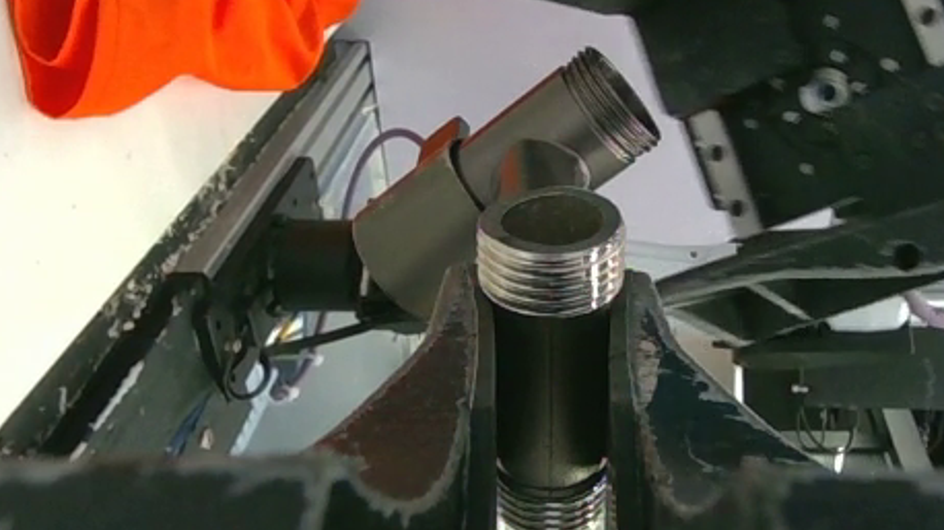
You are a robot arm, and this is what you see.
quick one: in the image, would the threaded stub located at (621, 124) go down or up to get to the threaded fitting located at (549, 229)?
=> down
Versus the threaded fitting, is the threaded stub closer or farther in camera depth?
=> farther
Does the threaded fitting have a width above 3.9 centimetres? Answer yes or no.
=> no
Left or right: in which direction does the threaded stub need to move to be horizontally centred, with the camera kept still?
=> left
